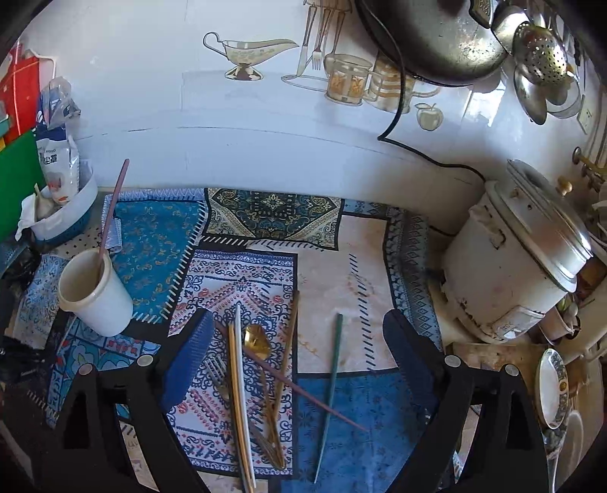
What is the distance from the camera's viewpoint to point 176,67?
232mm

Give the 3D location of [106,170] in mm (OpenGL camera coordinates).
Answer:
(-401, 169, -349)

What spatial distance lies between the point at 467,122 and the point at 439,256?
10.44 inches

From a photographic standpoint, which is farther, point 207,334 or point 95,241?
point 95,241

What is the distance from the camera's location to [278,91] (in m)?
0.274

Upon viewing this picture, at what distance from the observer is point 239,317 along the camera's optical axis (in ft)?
0.925

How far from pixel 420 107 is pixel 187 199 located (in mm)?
422

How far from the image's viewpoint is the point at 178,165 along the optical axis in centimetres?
36.0

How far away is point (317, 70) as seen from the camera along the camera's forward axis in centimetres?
24.8

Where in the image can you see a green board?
(17,182)

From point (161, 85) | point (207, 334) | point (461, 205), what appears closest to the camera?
point (207, 334)

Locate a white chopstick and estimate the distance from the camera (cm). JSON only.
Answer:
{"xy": [240, 372], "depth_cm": 23.7}

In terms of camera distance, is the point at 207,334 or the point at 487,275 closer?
the point at 207,334

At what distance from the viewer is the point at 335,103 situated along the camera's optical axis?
0.282m

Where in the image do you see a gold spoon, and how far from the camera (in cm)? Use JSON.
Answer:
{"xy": [258, 341], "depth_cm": 27.2}

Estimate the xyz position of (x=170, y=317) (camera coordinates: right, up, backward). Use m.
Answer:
(-0.172, -0.091, -0.277)

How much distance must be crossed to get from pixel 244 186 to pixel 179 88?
0.209 metres

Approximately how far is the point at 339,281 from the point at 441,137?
0.960 ft

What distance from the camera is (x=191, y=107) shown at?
0.285 m

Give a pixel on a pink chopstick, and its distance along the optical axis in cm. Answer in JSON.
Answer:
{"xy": [110, 212], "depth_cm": 20.1}

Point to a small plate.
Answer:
[550,387]

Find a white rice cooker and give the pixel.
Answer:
[520, 258]

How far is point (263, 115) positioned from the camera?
30.1 centimetres
